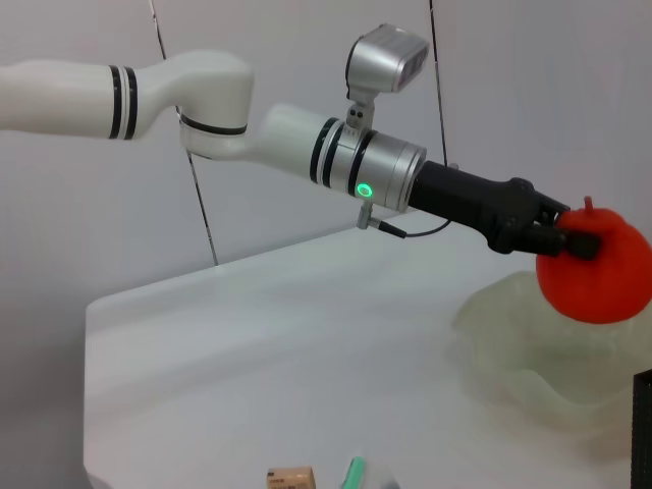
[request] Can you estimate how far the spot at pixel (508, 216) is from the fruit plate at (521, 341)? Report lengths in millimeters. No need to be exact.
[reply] Straight line: 160 mm.
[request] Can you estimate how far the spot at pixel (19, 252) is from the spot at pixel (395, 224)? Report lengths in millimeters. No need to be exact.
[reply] Straight line: 540 mm.
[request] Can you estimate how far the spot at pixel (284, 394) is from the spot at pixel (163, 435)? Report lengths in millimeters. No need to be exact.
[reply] Straight line: 111 mm.
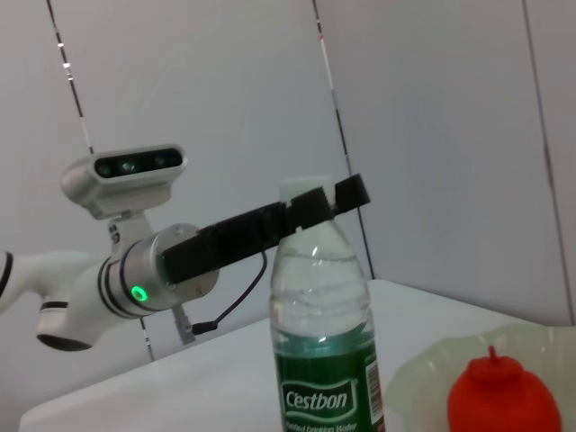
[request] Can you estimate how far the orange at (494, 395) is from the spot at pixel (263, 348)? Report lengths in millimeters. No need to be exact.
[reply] Straight line: 406 mm.
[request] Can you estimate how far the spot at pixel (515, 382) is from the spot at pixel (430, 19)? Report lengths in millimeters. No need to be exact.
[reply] Straight line: 464 mm.
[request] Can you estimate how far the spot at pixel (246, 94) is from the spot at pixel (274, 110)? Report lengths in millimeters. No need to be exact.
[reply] Straight line: 54 mm.
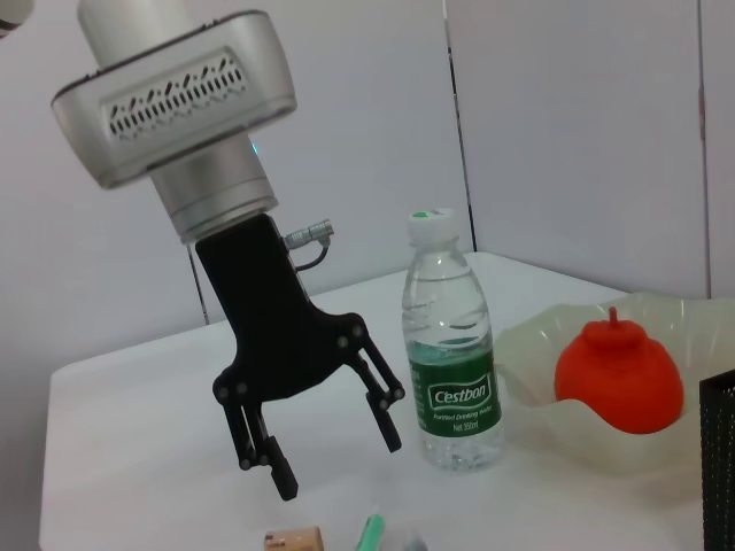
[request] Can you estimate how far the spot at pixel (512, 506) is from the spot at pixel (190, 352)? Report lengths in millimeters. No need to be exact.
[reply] Straight line: 475 mm.
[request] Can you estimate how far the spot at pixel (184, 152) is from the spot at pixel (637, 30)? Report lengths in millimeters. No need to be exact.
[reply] Straight line: 522 mm.
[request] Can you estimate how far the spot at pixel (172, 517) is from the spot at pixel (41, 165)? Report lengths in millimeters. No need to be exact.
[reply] Straight line: 489 mm.
